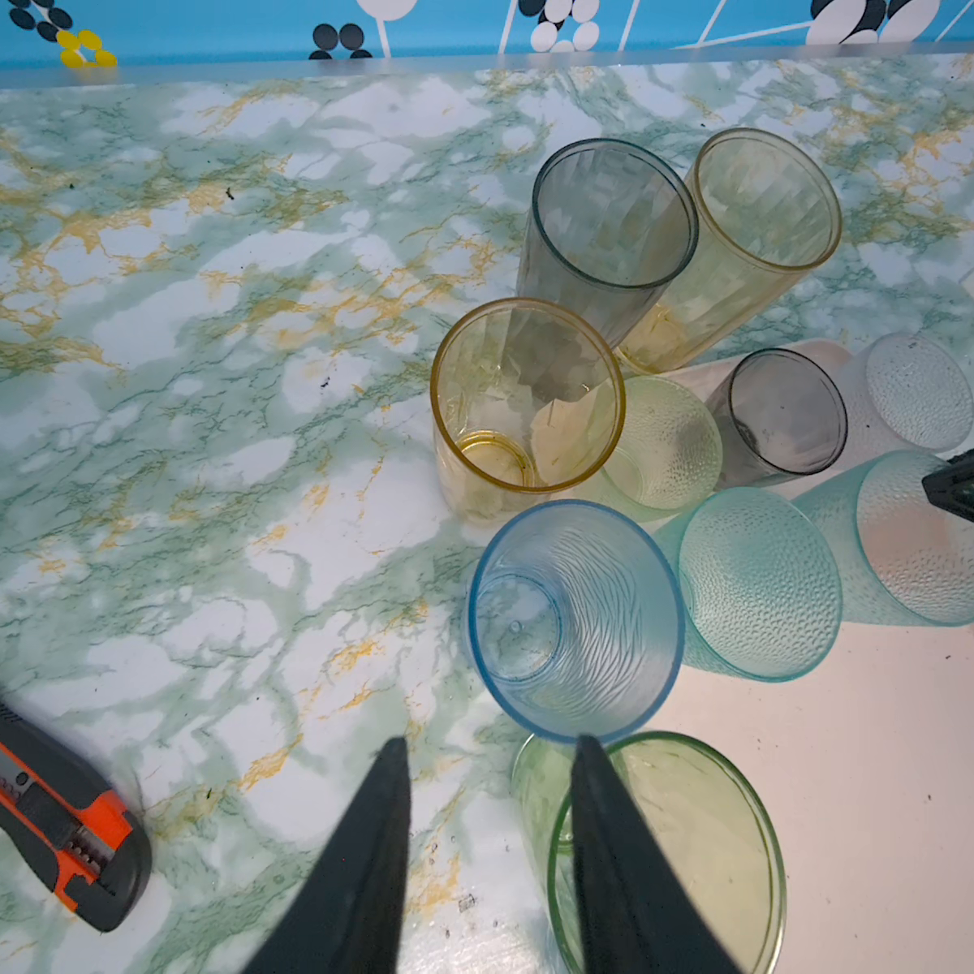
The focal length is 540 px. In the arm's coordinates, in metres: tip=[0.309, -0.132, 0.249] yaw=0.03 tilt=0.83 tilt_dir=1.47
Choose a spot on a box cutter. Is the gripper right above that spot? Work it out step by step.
Box cutter: at (40, 793)
Spot straight below the gripper: (422, 698)
Error right in the image: about -0.184 m
Error up in the image: about -0.037 m
Image right, in the arm's axes = (cos(yaw), sin(yaw)) = (cos(0.03), sin(0.03)) = (1.000, 0.030)
Image up, in the arm's axes = (-sin(yaw), cos(yaw)) = (-0.030, 1.000)
Move = error right * image right + error up * image up = -0.184 * (1.000, 0.030) + (-0.037) * (-0.030, 1.000) = (-0.183, -0.043) m
New position = tip + move = (0.309, -0.132) + (-0.183, -0.043) = (0.126, -0.175) m
Distance to move = sqrt((-0.183)^2 + (-0.043)^2) = 0.188 m
Lined up (within 0.02 m)? 0.188 >= 0.02, so no
